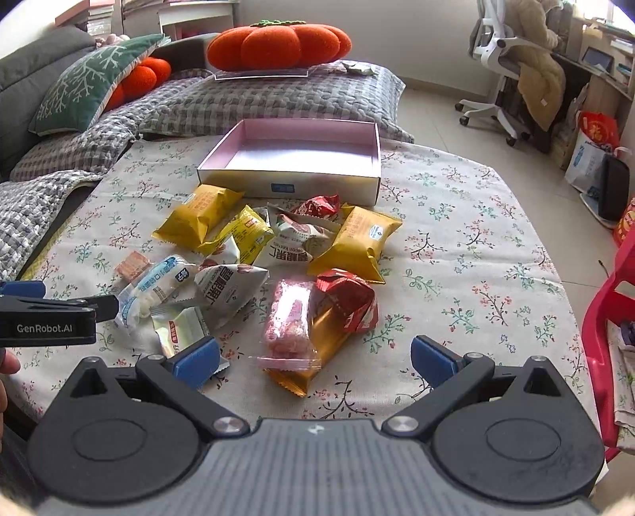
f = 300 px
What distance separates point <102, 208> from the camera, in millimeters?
It's about 403mm away.

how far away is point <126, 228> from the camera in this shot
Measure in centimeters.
I'd estimate 37.0cm.

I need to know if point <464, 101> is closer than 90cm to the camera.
No

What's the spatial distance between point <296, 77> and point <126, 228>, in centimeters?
My estimate is 52.9cm.

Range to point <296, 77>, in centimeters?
I'd say 60.9cm.

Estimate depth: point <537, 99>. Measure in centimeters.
Its depth is about 110.2cm.

